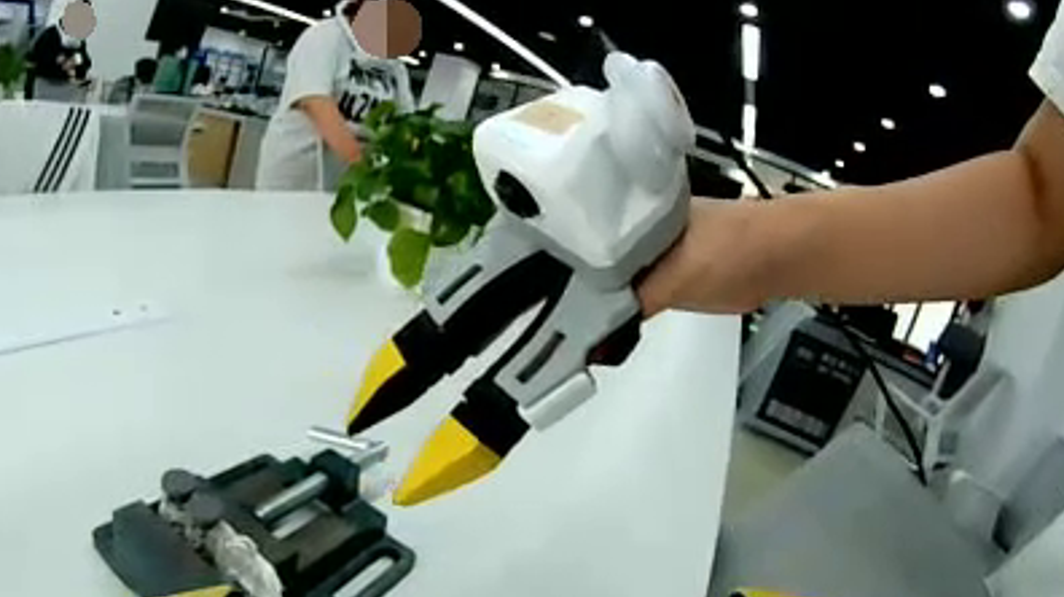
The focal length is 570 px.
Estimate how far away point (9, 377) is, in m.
0.345
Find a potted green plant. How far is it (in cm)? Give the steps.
Position in the image: (412, 186)
Edges: (379, 228), (464, 123)
Size in the image = √((464 - 379)² + (228 - 123)²) = 135 px
Physical size ≈ 19.8 cm
Distance from the camera = focal length × physical size / size in the image = 570 × 19.8 / 135 = 83.6 cm
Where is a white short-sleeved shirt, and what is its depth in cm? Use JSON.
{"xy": [329, 60], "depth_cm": 149.1}
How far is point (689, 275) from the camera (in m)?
0.233
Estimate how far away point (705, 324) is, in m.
1.321
